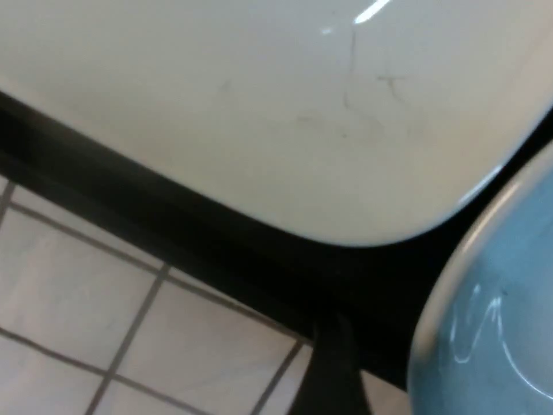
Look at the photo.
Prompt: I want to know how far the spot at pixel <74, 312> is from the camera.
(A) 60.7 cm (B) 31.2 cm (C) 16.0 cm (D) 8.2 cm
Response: C

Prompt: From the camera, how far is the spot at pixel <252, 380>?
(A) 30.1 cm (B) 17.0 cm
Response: B

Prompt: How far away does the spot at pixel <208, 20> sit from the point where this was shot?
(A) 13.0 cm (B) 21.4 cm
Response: A

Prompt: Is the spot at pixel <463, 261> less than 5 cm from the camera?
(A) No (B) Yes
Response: A

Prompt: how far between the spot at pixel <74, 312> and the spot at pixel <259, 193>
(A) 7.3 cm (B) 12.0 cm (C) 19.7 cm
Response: A

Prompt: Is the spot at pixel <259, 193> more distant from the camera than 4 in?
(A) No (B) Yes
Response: B

